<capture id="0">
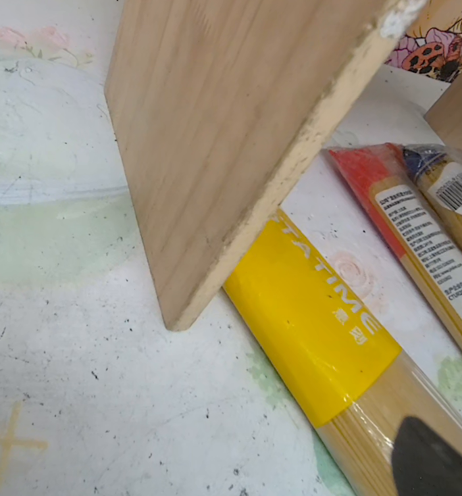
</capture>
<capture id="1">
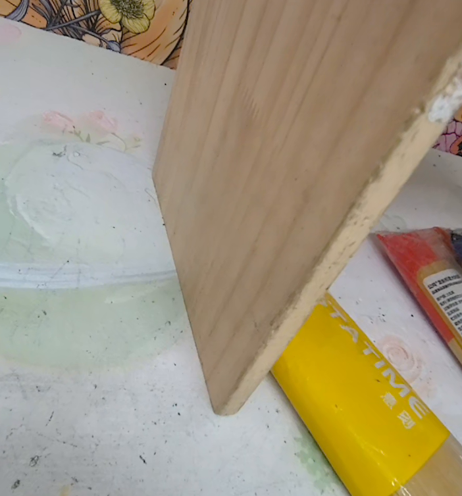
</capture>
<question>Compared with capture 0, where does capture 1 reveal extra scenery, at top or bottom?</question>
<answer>top</answer>
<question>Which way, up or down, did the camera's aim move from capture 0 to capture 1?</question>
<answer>up</answer>
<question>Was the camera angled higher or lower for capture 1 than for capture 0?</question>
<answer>higher</answer>
